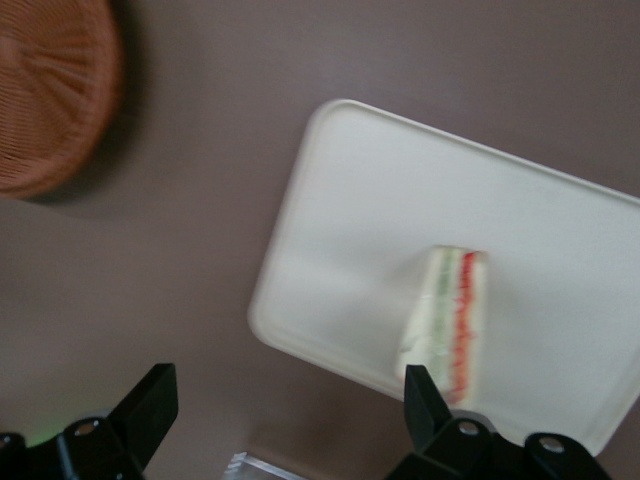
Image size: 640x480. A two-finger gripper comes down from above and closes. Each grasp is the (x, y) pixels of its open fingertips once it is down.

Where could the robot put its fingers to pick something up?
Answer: [[400, 320], [493, 347]]

